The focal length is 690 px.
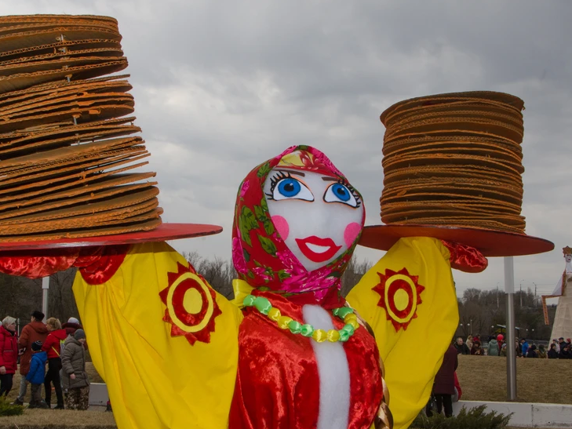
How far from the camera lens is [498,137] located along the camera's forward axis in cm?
385

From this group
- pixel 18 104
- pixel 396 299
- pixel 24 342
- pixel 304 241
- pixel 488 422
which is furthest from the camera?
pixel 24 342

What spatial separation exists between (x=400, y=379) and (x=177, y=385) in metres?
1.24

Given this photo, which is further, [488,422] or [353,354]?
[488,422]

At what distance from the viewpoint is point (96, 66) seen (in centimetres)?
275

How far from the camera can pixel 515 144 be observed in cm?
397

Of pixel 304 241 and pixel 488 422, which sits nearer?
pixel 304 241

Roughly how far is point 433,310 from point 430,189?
658mm

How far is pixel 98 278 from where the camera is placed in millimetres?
2868

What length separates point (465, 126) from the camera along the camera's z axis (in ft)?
12.5

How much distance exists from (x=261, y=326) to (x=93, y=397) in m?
9.05

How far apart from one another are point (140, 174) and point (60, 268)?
504mm

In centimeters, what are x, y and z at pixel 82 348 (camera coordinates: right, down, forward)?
(-271, 179, 908)

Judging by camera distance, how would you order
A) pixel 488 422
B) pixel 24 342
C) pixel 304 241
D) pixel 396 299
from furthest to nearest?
pixel 24 342 > pixel 488 422 > pixel 396 299 > pixel 304 241

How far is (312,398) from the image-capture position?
2.90m

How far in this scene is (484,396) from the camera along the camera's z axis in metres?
11.7

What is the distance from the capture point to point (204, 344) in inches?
115

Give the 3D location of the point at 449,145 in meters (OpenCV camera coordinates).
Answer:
(0.89, -0.38, 3.79)

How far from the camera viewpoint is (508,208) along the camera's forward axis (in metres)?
3.84

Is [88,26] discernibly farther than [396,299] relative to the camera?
No

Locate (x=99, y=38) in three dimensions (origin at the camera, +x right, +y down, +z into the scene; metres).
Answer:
(-0.76, -0.72, 2.79)

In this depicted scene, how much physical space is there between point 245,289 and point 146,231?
0.78m

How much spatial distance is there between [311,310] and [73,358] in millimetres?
6604
